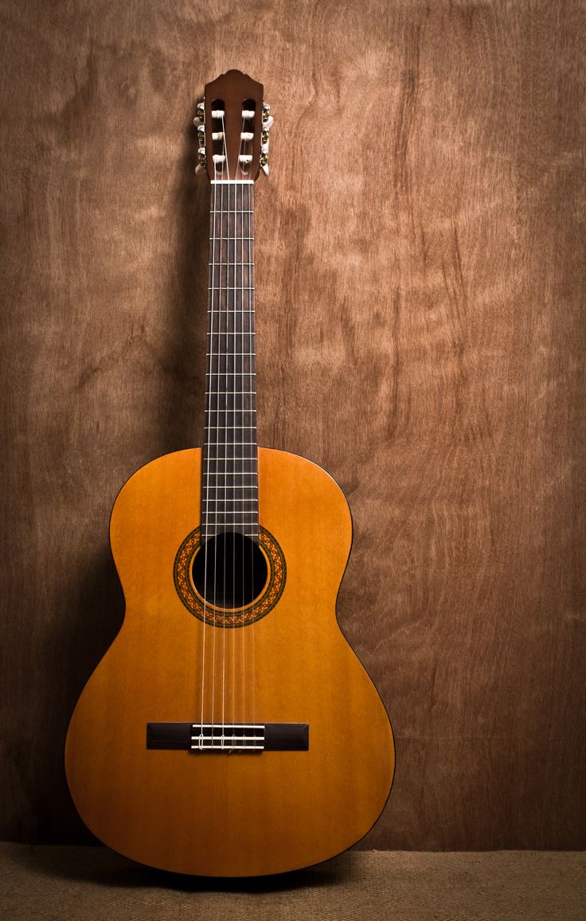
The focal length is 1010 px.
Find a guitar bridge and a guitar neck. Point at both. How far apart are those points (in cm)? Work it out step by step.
Guitar bridge: pixel (229, 736), depth ≈ 114.2 cm
Guitar neck: pixel (232, 365), depth ≈ 121.7 cm
Gap across the image ≈ 42.7 cm
Depth gap = 121.7 - 114.2 = 7.5 cm
Distance = √(gap across the image² + depth gap²) = √(42.7² + 7.5²) = 43.4 cm
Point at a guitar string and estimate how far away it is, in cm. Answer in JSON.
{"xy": [224, 433], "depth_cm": 119.8}
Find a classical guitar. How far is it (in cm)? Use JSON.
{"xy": [232, 611], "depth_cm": 116.8}
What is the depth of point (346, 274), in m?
1.363
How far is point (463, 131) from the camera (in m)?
1.370
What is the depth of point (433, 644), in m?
1.332
